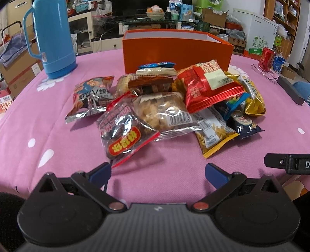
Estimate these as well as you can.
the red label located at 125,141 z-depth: 0.168 meters
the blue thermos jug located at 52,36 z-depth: 0.278 meters
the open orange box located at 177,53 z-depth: 0.285 meters
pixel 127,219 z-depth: 0.050 meters
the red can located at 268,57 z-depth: 0.439 meters
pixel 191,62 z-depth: 0.300 meters
